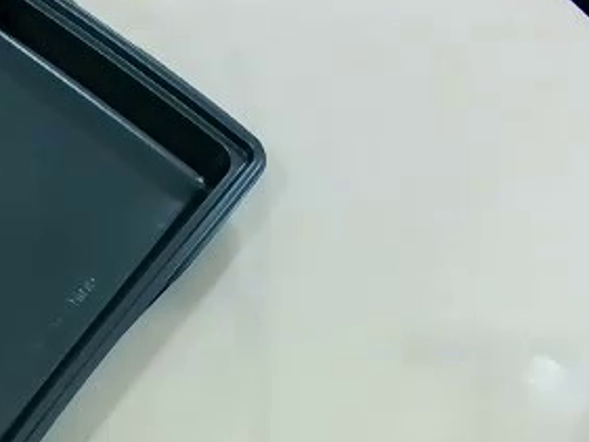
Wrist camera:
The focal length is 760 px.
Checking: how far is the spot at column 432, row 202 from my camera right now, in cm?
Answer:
31.4 centimeters
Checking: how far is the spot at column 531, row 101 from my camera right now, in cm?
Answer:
34.9 centimeters
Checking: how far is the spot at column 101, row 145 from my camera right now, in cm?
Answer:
27.5 centimeters
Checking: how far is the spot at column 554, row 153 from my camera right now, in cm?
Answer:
34.4 centimeters
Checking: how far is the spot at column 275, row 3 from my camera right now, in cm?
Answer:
31.9 centimeters
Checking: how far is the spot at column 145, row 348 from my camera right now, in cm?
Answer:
25.9 centimeters
